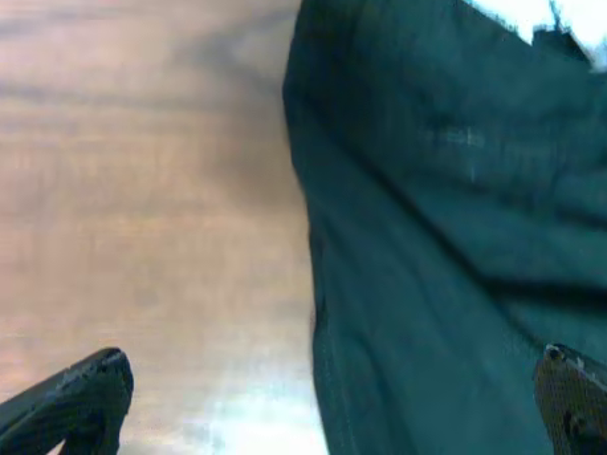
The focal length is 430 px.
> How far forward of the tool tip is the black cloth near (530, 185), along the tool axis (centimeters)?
Roughly 19.8 centimetres ahead of the tips.
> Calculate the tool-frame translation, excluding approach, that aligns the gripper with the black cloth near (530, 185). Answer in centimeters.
Shift 13.2 centimetres right and 3.5 centimetres down.
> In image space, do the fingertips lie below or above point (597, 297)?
The fingertips appear below point (597, 297) in the photo.
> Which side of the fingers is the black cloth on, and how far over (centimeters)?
It comes to 13.2 centimetres right.
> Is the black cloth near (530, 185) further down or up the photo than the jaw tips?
In the photo, the black cloth near (530, 185) appears further up.
